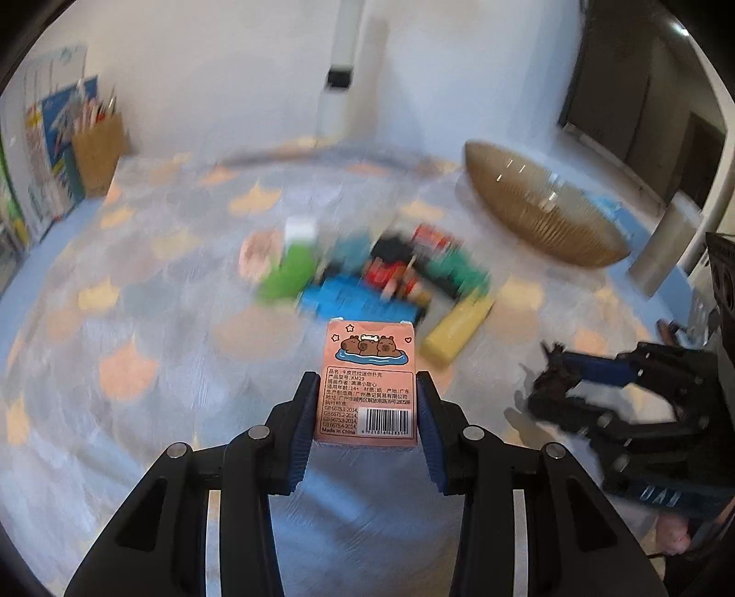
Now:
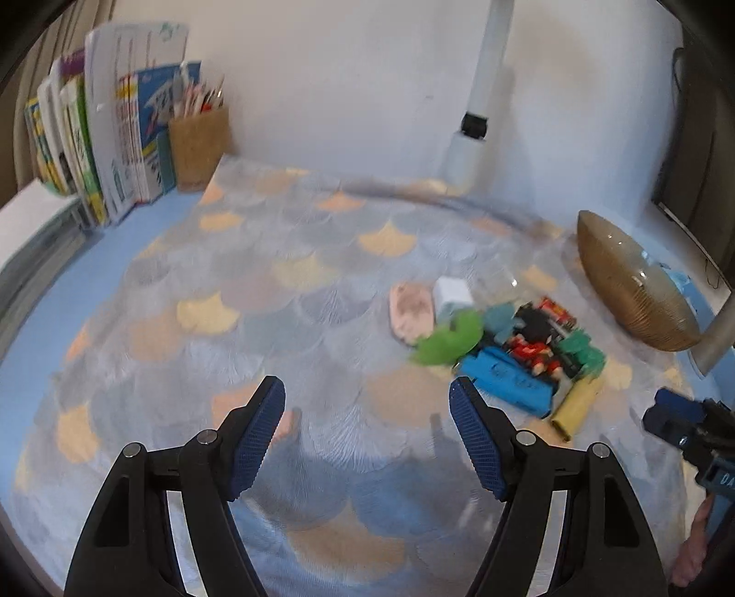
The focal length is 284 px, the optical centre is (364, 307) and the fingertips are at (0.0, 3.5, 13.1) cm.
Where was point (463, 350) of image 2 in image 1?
[301, 282]
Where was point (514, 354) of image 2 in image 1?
[365, 281]
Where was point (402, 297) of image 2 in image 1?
[252, 243]
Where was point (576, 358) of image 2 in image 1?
[452, 280]
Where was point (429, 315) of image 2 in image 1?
[275, 255]
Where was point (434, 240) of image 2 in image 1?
[299, 191]
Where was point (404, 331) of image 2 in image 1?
[250, 273]
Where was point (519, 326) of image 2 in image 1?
[375, 253]
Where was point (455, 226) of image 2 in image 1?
[324, 175]
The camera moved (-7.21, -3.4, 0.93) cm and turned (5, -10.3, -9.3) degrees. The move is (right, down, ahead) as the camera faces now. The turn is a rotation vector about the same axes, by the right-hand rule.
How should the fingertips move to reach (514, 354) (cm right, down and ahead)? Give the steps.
In image 1: (365, 281)
Lens distortion: too large to triangulate
Depth by eye ≈ 18.8 cm
Right of the camera ≈ 11.1 cm
Down from the camera ≈ 3.5 cm
From the fingertips = (right, down, depth) - fingertips = (11.1, 3.5, 18.8) - (0.0, 3.5, 13.1) = (11.1, 0.0, 5.7) cm
Between the fingers? no
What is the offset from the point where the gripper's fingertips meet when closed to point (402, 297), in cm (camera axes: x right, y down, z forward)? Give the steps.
In image 1: (252, 243)
Lens distortion: too large to triangulate
Depth by eye ≈ 21.8 cm
Right of the camera = (x - centre x) × depth / focal length = (402 - 364) × 21.8 / 284 = 2.9 cm
Down from the camera = (y - centre y) × depth / focal length = (297 - 307) × 21.8 / 284 = -0.8 cm
From the fingertips = (right, down, depth) - fingertips = (2.9, -0.8, 21.8) - (0.0, 3.5, 13.1) = (2.9, -4.3, 8.7) cm
Between the fingers? no
